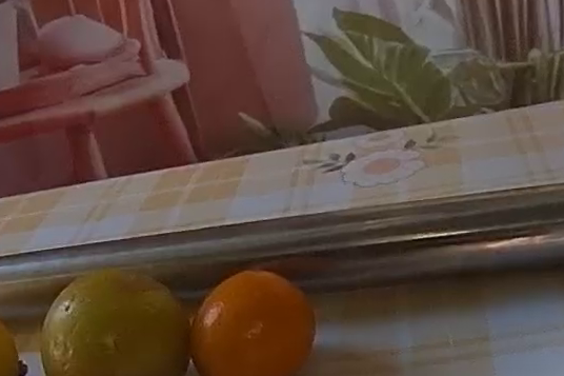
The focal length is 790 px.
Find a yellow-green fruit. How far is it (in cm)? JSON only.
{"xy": [116, 336], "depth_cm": 23.3}
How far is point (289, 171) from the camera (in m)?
0.39
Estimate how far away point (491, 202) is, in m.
0.26
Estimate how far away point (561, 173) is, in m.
0.32
